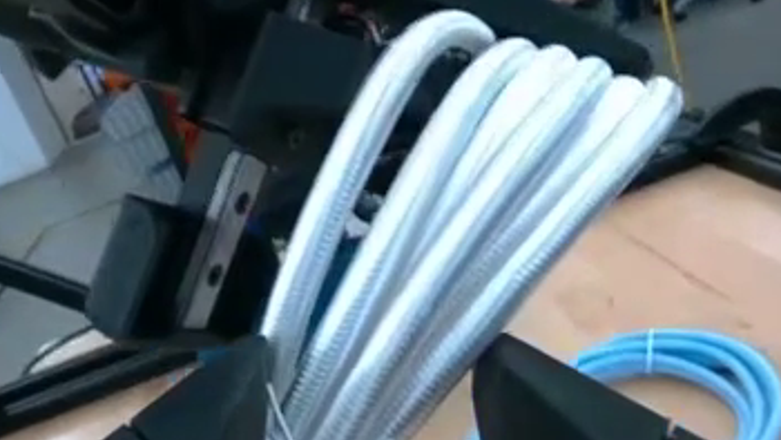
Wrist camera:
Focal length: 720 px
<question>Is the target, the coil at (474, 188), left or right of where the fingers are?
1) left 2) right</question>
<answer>2)</answer>
